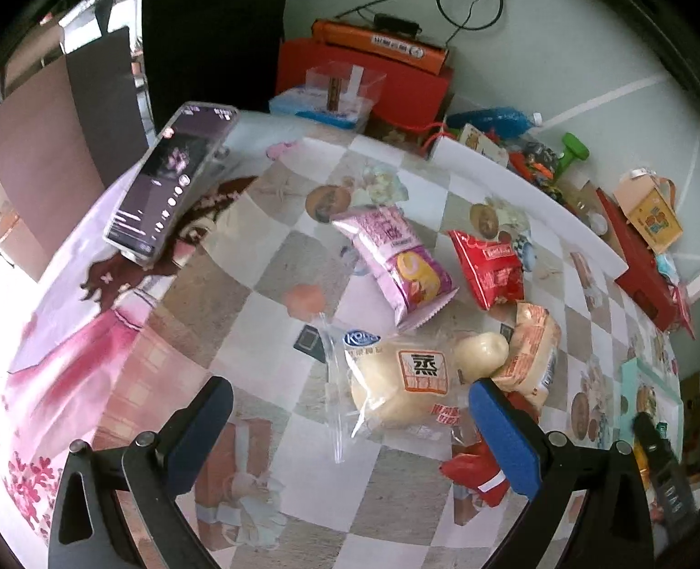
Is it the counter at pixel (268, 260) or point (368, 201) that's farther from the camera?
Point (368, 201)
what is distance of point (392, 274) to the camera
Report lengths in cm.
19.0 cm
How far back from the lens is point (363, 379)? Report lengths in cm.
12.9 cm
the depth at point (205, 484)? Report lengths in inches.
4.8 in
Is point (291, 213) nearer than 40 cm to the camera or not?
Yes
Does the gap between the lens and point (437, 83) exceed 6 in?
Yes
